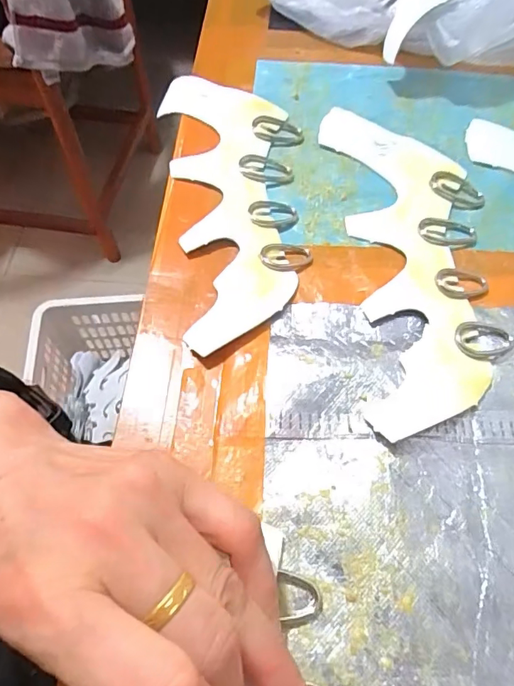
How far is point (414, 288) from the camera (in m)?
0.269
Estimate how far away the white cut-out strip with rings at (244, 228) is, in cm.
29.4
